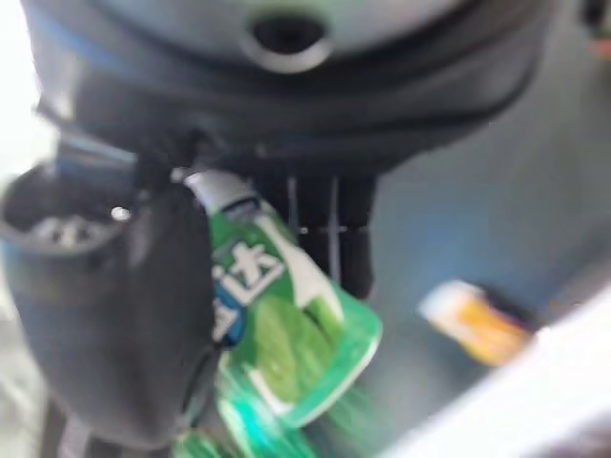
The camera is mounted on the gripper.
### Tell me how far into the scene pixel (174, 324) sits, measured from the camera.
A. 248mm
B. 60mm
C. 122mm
B

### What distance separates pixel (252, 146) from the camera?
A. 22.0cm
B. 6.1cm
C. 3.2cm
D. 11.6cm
B

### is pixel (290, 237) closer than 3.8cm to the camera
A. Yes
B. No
B

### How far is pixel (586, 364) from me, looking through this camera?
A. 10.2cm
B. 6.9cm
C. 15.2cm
C

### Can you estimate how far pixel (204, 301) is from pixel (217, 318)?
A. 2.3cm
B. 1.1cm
B

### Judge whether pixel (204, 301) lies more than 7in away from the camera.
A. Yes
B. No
B

